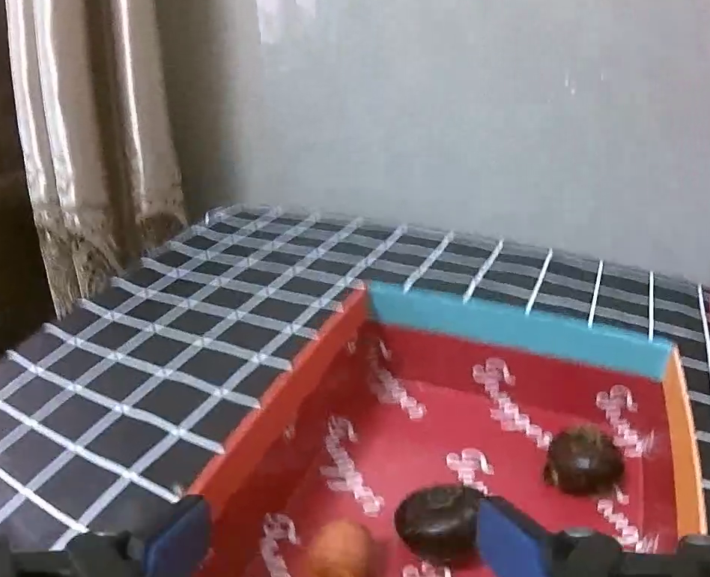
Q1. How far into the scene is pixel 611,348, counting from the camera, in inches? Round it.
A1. That's 10 in.

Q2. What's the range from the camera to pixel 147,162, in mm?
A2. The depth is 561 mm.

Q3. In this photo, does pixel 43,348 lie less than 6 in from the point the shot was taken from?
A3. no

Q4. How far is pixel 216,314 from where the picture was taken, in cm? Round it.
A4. About 38 cm.

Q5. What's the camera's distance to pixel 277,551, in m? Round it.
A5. Approximately 0.21 m.

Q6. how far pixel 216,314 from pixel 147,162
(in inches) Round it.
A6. 10 in

